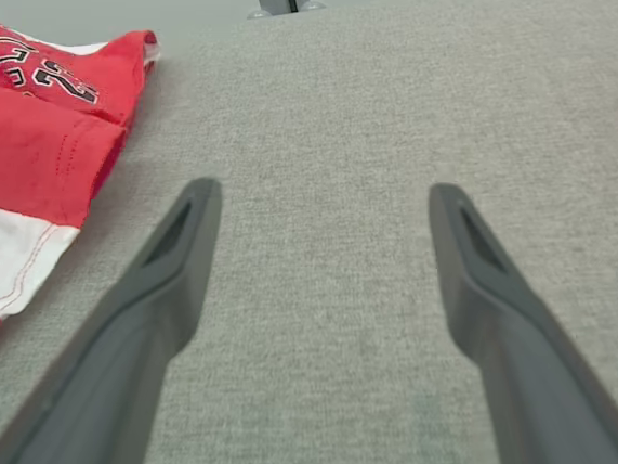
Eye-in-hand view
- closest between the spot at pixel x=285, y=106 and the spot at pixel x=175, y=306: spot at pixel x=175, y=306
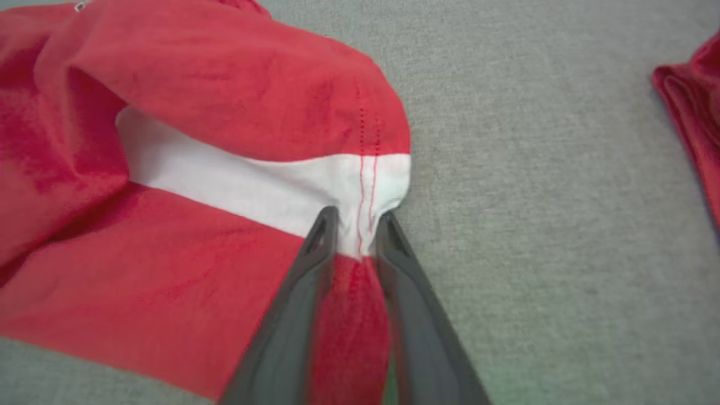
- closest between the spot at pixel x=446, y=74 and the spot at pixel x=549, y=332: spot at pixel x=549, y=332
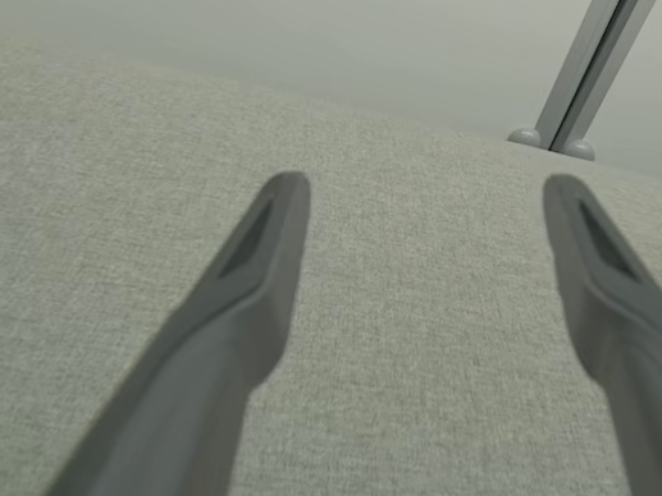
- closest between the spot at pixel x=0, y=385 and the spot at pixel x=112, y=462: spot at pixel x=112, y=462
